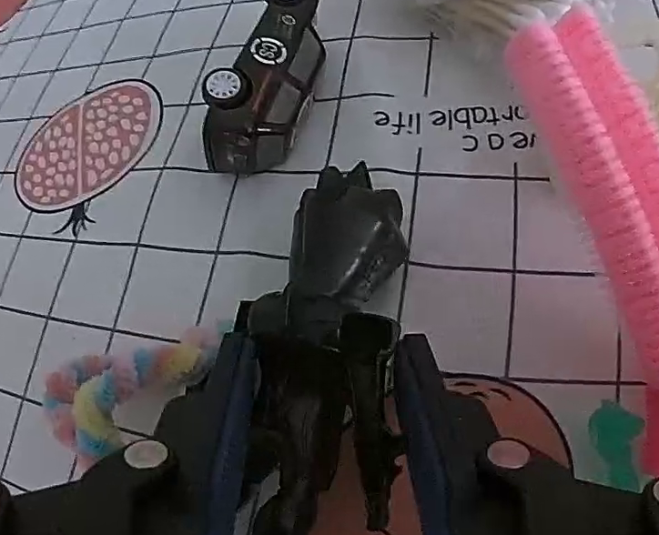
Between pixel (643, 370) and pixel (480, 516), the greater distance from the camera belongs to pixel (643, 370).
The distance separating pixel (230, 229) and pixel (643, 370) is roughly 12.2 centimeters.
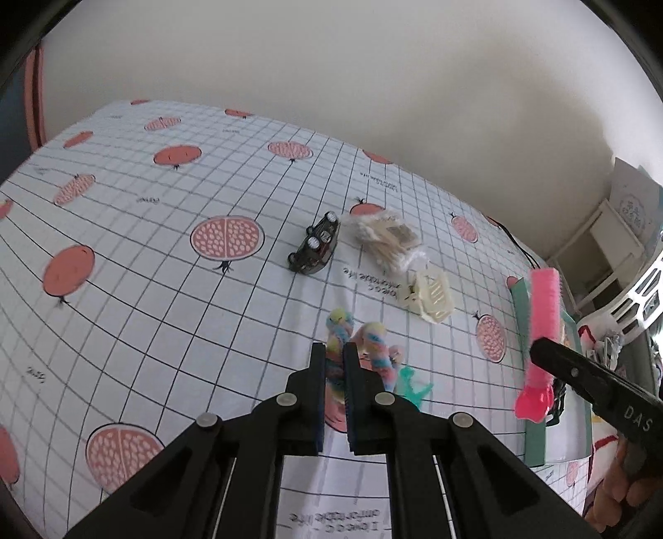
Between pixel (290, 396) and pixel (345, 277), the greater distance from the camera belongs to pixel (345, 277).
The distance separating pixel (170, 180) and pixel (393, 78) is roughly 45.0 centimeters.
